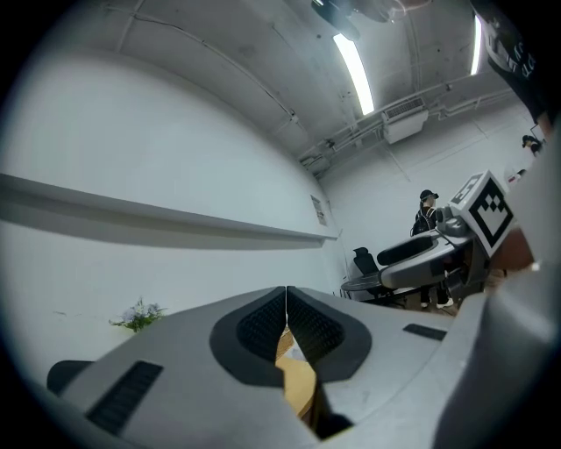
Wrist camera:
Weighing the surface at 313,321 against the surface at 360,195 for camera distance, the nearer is the surface at 313,321.
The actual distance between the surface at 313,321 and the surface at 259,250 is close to 1.085 m.
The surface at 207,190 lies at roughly 0.737 m from the camera.
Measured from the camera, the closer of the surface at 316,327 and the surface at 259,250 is the surface at 316,327.
